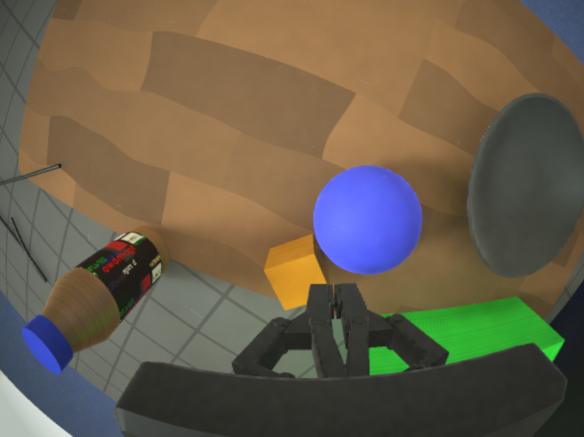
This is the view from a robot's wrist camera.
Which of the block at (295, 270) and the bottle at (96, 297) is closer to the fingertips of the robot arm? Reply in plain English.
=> Measured against the block at (295, 270) and the bottle at (96, 297), the gripper tips sit closer to the block.
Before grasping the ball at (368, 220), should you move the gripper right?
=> Yes
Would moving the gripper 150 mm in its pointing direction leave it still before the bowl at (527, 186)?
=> No
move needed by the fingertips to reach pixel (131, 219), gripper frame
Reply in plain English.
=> The displacement from the fingertips to pixel (131, 219) in the end-effector frame is 163 mm left, 13 mm up and 72 mm forward.
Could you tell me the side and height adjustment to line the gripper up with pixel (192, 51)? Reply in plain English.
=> The alignment correction needed for pixel (192, 51) in the gripper's frame is 97 mm left and 140 mm up.
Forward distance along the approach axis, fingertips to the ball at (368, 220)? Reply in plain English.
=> In the gripper's forward direction, the gap from the tips to the ball at (368, 220) measures 12 mm.
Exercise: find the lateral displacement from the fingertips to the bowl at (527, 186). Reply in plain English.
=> The lateral offset of the bowl at (527, 186) from the gripper fingertips is 184 mm right.
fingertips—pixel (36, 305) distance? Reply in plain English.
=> Pixel (36, 305) lies roughly 426 mm from the fingertips.
